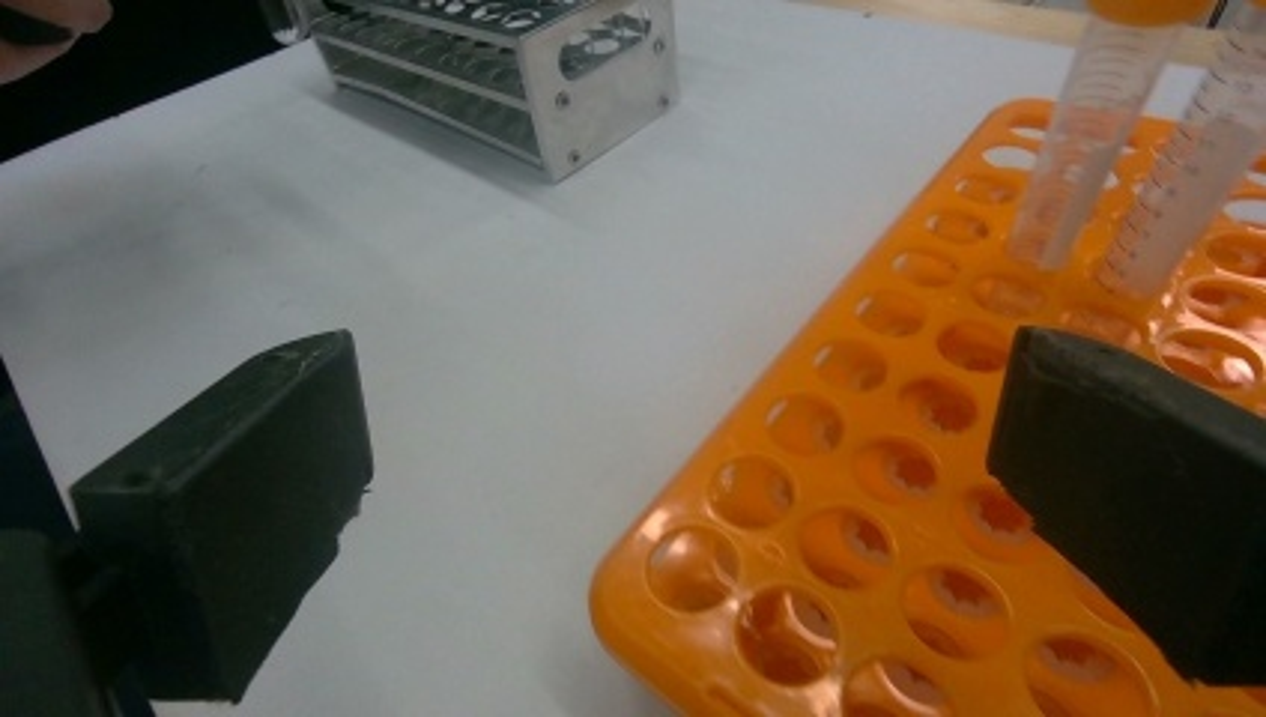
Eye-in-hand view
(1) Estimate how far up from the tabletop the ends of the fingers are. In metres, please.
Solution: 0.091 metres
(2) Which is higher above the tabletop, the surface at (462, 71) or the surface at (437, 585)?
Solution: the surface at (462, 71)
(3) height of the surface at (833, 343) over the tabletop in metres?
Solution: 0.049 metres
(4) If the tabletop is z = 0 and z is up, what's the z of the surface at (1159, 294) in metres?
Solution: 0.051 metres
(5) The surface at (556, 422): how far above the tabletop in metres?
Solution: 0.000 metres
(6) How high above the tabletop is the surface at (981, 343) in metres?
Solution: 0.048 metres
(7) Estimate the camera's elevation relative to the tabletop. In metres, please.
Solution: 0.179 metres
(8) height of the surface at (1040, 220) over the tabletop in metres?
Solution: 0.066 metres
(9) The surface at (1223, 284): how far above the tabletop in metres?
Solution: 0.050 metres
